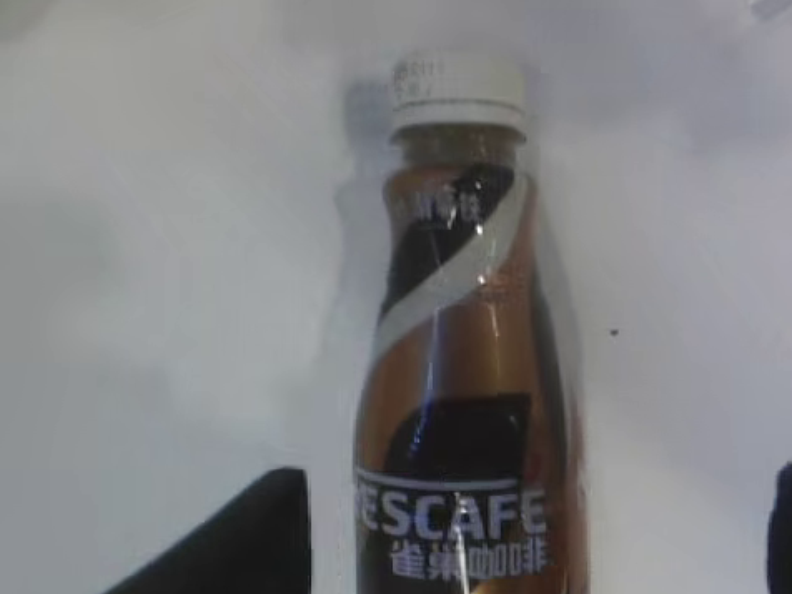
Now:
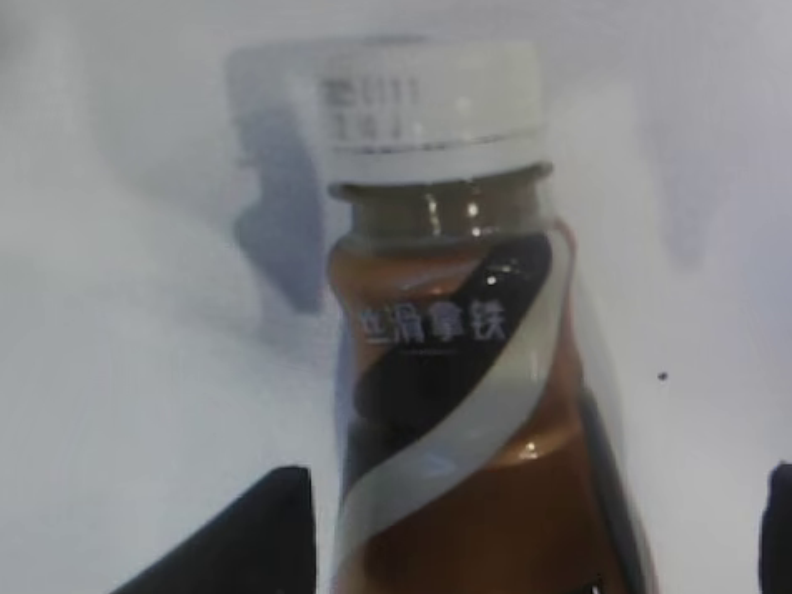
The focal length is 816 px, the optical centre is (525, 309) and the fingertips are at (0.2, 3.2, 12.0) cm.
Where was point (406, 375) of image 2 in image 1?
[419, 243]
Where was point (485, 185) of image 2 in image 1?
[478, 130]
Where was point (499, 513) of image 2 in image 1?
[463, 334]
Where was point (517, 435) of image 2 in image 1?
[480, 287]
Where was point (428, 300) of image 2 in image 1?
[436, 188]
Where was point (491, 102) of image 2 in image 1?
[485, 82]
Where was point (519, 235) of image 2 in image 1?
[498, 165]
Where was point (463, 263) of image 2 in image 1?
[460, 169]
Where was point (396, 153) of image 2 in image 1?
[427, 104]
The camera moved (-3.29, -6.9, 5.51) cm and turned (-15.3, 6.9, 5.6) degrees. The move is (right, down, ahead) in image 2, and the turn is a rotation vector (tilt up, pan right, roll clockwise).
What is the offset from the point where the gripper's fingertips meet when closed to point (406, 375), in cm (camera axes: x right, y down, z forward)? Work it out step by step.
Same point in image 1: (419, 243)
Lens distortion: small
Corrected for the turn = (419, 243) rotated by (15.3, -6.9, -5.6) degrees = (289, 26)
Disparity in y = 26 - 375 = -349 px
Pixels from centre = 26 - 309 = -283 px
Depth = (focal length * move down - pixels from centre * move ahead) / disparity = (816 * (-6.9) - (-283) * 5.51) / (-349) = (-5630.4 - (-1559.33)) / (-349) = -4071.07 / (-349) = 11.7 cm
Right of the camera = (x - centre x) * depth / focal length = (406 - 525) * 11.7 / 816 = -1.7 cm
Down from the camera = (y - centre y) * depth / focal length = (375 - 309) * 11.7 / 816 = 0.9 cm
From the fingertips = (right, down, depth) - fingertips = (-1.7, 0.9, 11.7) - (0.2, 3.2, 12.0) = (-1.9, -2.3, -0.3) cm
Between the fingers? no
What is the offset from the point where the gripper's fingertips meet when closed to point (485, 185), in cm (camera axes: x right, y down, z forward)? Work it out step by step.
Same point in image 1: (478, 130)
Lens distortion: small
Corrected for the turn = (478, 130) rotated by (15.3, -6.9, -5.6) degrees = (337, -113)
Disparity in y = -113 - 185 = -298 px
Pixels from centre = -113 - 309 = -422 px
Depth = (focal length * move down - pixels from centre * move ahead) / disparity = (816 * (-6.9) - (-422) * 5.51) / (-298) = (-5630.4 - (-2325.22)) / (-298) = -3305.18 / (-298) = 11.1 cm
Right of the camera = (x - centre x) * depth / focal length = (485 - 525) * 11.1 / 816 = -0.5 cm
Down from the camera = (y - centre y) * depth / focal length = (185 - 309) * 11.1 / 816 = -1.7 cm
From the fingertips = (right, down, depth) - fingertips = (-0.5, -1.7, 11.1) - (0.2, 3.2, 12.0) = (-0.7, -4.9, -0.9) cm
Between the fingers? no
